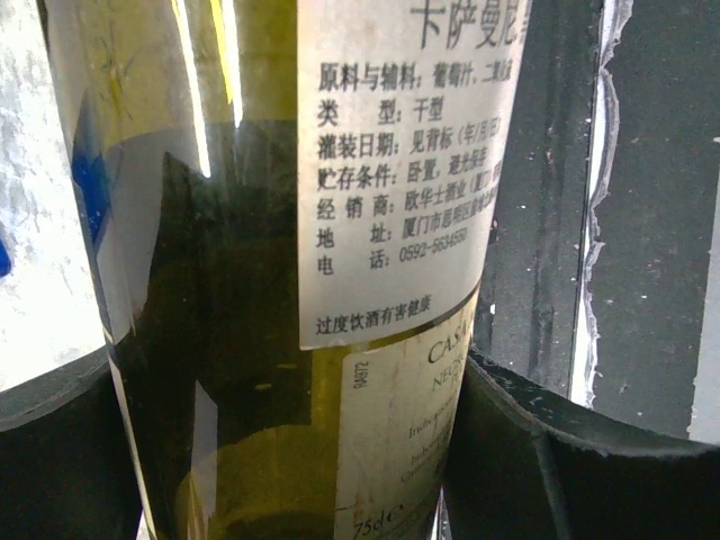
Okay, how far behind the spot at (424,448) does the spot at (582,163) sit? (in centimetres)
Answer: It's 15.5 centimetres farther away.
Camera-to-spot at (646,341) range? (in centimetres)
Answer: It's 24.8 centimetres away.
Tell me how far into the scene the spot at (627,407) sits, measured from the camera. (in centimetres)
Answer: Somewhere near 25.4 centimetres.
